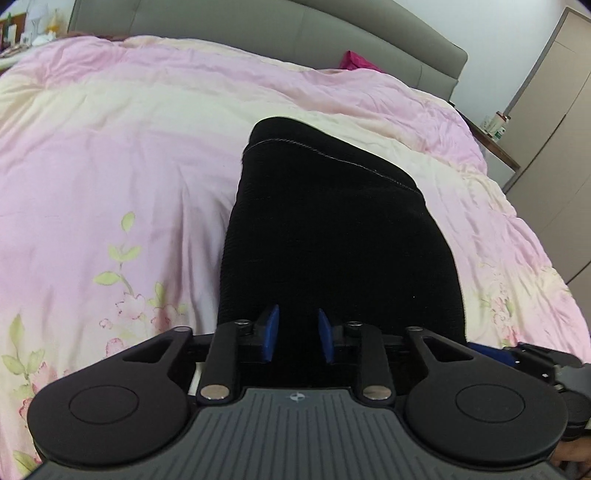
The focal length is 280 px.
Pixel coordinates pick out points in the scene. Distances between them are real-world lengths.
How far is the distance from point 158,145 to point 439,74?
1.37 meters

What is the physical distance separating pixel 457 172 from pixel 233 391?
82.9 centimetres

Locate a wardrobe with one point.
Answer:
(554, 111)

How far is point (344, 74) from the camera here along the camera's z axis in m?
0.74

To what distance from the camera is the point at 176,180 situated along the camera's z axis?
0.29m

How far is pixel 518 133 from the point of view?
1343 mm

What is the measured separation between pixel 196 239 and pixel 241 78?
1.372ft

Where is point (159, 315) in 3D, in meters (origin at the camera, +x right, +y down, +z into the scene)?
(-0.107, 0.055, 0.190)

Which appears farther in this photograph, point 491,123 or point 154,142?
point 491,123

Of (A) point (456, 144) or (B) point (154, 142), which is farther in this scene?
(A) point (456, 144)

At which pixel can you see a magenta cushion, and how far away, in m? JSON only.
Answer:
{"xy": [358, 61], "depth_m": 0.856}

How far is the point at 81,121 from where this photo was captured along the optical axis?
26.7cm

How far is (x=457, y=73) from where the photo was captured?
1058mm

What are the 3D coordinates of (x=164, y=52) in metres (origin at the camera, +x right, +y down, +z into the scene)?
(-0.314, -0.454, 0.472)

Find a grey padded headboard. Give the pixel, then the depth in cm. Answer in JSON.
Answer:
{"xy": [259, 41], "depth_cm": 79.9}

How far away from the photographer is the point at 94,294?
17.3 cm

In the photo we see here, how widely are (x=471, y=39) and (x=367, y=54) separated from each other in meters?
0.84

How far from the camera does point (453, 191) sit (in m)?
0.59

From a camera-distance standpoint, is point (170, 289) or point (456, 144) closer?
point (170, 289)

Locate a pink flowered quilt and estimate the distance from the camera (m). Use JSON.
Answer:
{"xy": [111, 166], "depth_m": 0.253}

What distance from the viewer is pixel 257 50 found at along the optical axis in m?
0.82
